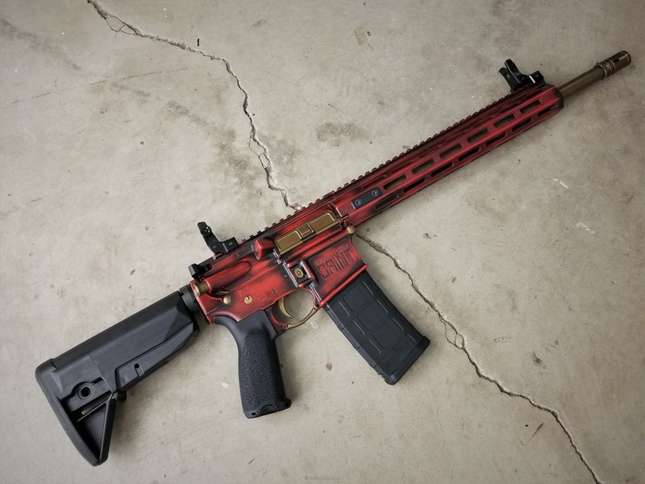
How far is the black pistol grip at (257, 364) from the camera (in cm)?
54.5
